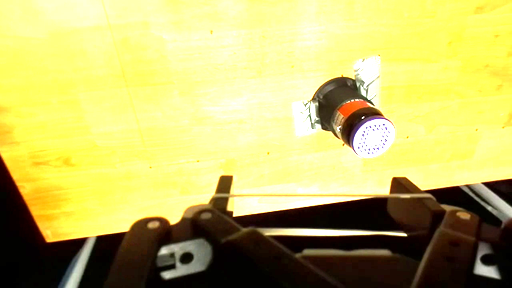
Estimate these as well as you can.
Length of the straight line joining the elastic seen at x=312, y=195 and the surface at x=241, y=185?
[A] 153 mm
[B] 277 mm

A

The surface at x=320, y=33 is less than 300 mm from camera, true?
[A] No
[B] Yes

A

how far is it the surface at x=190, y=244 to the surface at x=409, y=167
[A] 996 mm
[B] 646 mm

B

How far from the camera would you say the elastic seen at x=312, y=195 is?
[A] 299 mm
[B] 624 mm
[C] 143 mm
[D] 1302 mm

B

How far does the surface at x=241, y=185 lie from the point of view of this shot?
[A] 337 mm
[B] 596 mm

B

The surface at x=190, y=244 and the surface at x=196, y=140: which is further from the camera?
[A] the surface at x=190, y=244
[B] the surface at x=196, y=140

B

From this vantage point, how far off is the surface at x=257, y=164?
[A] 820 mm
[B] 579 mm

B

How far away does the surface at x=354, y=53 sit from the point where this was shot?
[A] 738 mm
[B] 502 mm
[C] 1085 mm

B

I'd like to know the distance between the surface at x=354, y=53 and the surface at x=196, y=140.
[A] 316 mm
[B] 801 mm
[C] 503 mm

A

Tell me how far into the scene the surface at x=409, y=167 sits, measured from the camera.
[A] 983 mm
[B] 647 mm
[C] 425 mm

B

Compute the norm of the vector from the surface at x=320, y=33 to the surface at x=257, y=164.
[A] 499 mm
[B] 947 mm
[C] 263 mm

C

